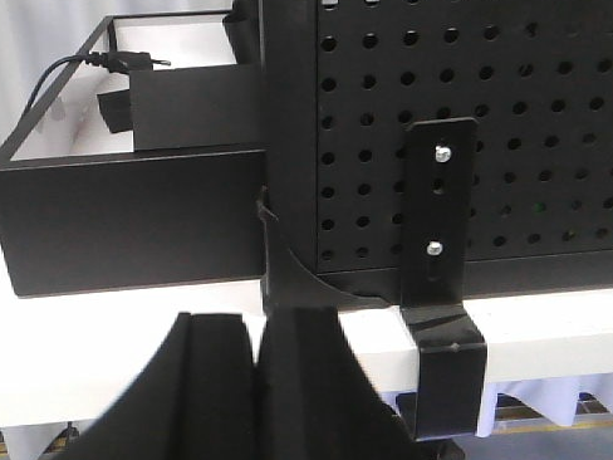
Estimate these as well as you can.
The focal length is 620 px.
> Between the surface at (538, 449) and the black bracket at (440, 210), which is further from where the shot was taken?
surface at (538, 449)
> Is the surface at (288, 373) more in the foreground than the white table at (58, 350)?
yes
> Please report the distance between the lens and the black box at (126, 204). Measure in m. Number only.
0.29
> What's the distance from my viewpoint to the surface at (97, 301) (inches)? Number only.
12
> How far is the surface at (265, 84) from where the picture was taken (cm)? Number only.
24
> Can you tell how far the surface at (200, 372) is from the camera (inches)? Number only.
4
